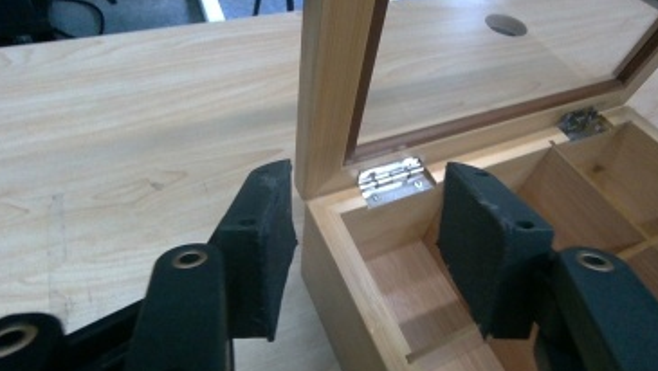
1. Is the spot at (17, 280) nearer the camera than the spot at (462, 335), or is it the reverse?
spot at (462, 335)
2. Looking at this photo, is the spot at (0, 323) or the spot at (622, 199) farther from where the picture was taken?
spot at (622, 199)
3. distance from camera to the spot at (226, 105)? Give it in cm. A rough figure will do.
33
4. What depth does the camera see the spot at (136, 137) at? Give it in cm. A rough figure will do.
30
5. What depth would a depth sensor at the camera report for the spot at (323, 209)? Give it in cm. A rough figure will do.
18
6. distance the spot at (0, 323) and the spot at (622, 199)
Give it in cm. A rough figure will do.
32
